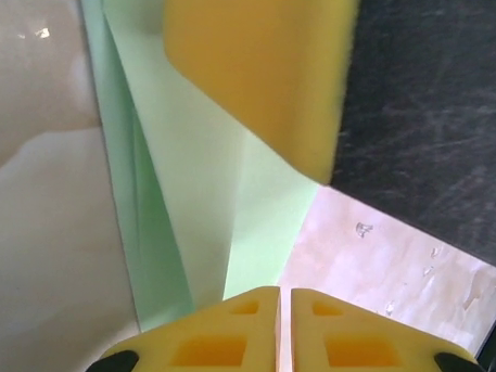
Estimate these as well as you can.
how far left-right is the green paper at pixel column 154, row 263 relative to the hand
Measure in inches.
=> Looks like 1.2in to the left.
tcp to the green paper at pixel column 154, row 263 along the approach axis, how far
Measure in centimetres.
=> That'd be 0.5cm.
